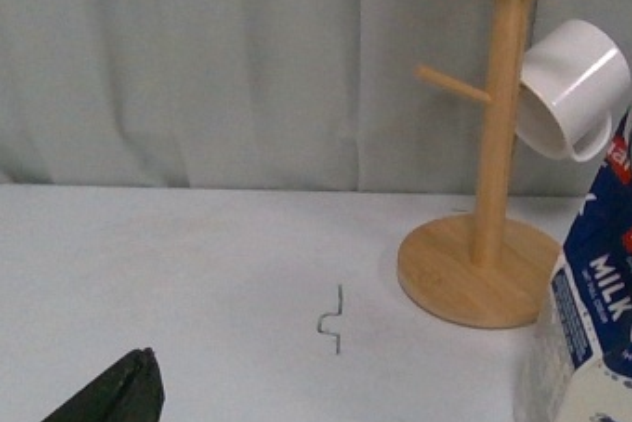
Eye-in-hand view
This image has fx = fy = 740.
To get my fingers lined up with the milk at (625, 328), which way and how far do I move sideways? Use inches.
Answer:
right by 3.6 in
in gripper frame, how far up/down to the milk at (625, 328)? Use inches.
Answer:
down by 5.1 in
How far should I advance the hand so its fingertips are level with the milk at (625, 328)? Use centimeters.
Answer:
16.3 cm
